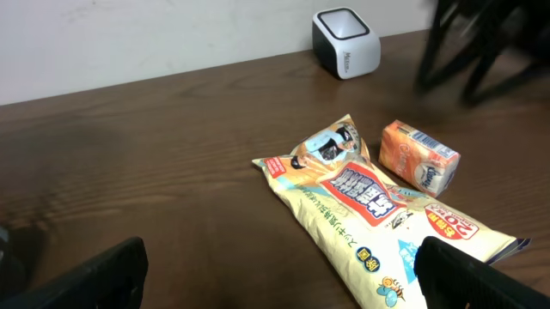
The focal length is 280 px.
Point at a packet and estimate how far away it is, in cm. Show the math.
Pixel: (415, 155)
Edges: (403, 178), (428, 136)
Size in pixels = √((428 − 403)² + (178 − 136)²) = 49 px
Real size ≈ 5.2 cm
Depth = focal length × real size ÷ size in pixels = 280 × 5.2 ÷ 49 = 29.7 cm
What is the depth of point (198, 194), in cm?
31.6
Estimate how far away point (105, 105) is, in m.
0.492
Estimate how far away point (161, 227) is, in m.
0.285
